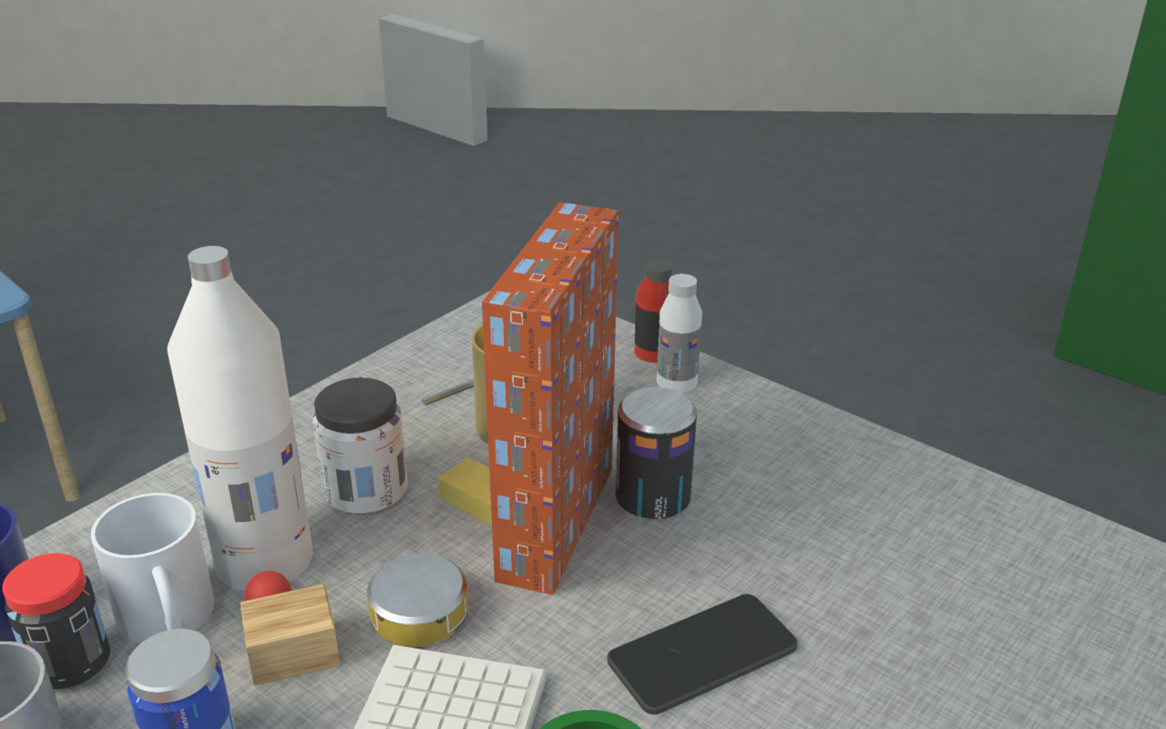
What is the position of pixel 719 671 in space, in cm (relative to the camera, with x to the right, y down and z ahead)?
(11.1, 24.9, 94.3)

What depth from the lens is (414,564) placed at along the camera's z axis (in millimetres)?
1008

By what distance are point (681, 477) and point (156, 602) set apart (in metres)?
0.474

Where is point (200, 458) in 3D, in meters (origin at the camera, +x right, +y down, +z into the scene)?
(-0.316, 0.078, 0.959)

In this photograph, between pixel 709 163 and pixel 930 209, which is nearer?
pixel 930 209

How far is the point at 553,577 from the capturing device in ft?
3.332

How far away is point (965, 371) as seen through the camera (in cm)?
280.1

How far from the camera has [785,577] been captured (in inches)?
41.29

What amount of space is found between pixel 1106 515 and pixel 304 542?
1854 millimetres

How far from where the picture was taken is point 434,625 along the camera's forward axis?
3.150 feet

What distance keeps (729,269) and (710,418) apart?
2.025m

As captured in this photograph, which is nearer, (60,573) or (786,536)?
(60,573)

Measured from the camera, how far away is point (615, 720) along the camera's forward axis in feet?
2.787

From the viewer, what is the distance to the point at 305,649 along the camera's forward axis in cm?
93.3

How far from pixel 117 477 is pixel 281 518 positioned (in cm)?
159.6

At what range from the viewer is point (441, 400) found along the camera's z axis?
128.5cm

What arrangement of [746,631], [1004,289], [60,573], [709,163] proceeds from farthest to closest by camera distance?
[709,163] → [1004,289] → [746,631] → [60,573]

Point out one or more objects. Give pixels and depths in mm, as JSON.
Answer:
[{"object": "mug", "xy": [158, 575], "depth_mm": 923}]
